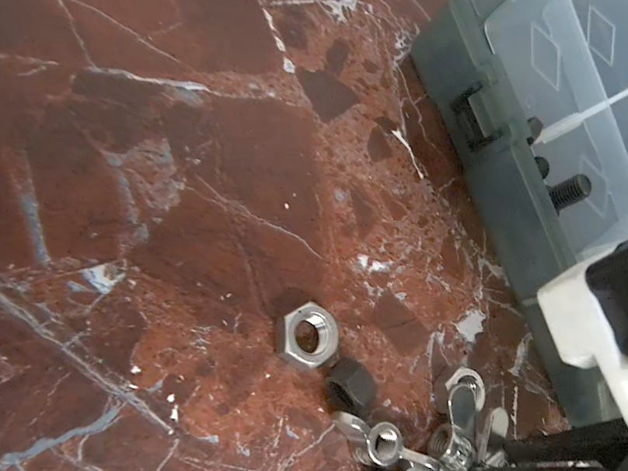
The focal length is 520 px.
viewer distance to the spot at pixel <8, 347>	0.187 m
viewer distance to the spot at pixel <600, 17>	0.316 m
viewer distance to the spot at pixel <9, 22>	0.214 m
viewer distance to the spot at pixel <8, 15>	0.215 m
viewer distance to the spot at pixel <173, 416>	0.200 m
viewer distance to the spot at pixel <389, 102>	0.278 m
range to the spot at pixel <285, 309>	0.229 m
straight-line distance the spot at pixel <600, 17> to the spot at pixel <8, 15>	0.302 m
